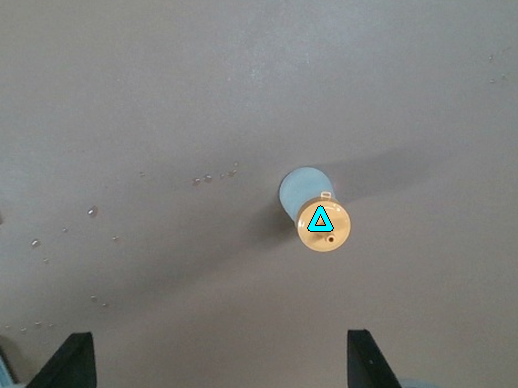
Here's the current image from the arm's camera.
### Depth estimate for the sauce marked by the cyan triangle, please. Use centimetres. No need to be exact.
I'd say 42cm.

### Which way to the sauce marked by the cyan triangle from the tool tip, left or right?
Should be right.

